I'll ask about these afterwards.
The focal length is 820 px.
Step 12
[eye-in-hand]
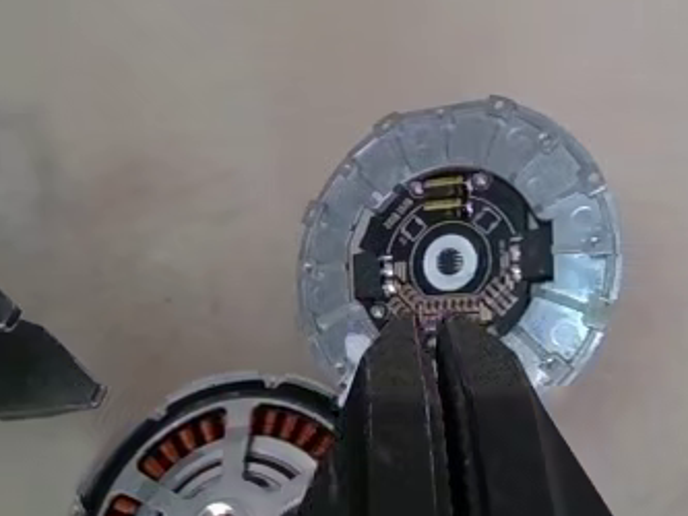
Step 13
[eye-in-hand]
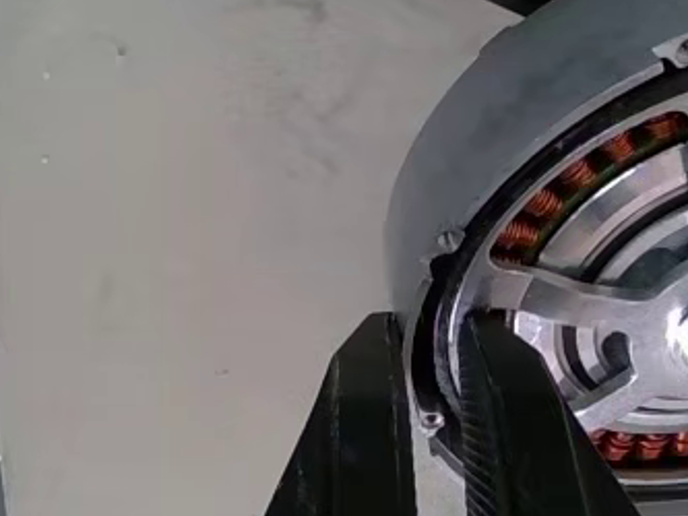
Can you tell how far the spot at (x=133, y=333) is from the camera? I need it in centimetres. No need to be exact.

20 cm

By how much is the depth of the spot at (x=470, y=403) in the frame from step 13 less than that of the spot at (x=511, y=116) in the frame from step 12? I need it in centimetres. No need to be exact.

13 cm

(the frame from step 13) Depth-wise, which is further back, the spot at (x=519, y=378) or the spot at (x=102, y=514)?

the spot at (x=102, y=514)

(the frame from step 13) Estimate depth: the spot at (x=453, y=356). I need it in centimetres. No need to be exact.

10 cm

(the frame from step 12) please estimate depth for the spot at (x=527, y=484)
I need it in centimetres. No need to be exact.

7 cm

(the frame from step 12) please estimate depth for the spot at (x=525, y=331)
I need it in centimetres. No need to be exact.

20 cm

